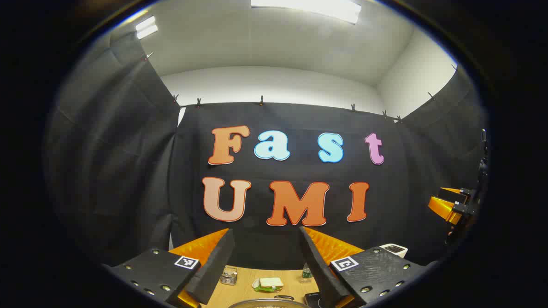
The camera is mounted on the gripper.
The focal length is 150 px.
### How far away does the surface at (x=289, y=124) sit from the point where this was shot? Tell me briefly.
About 89.5 cm.

### Guess how far the surface at (x=283, y=82) is from the lens. Tell me briefly.
I'd say 172.8 cm.

### Judging from the image, how far is the surface at (x=380, y=125) from the surface at (x=185, y=207)? Tell me briefly.
approx 146.9 cm

### What's the range from the camera to the surface at (x=380, y=125)? Tell me briefly.
Depth: 87.4 cm.

### What distance separates the surface at (x=298, y=210) from the camera? Tell me briefly.
Maybe 70.0 cm.

### i need the depth for the surface at (x=255, y=155)
Tell me briefly.
It's 79.8 cm away.

### Measure the surface at (x=255, y=155) to the surface at (x=298, y=210), straight line. Tell me briefly.
Best guess: 40.7 cm.

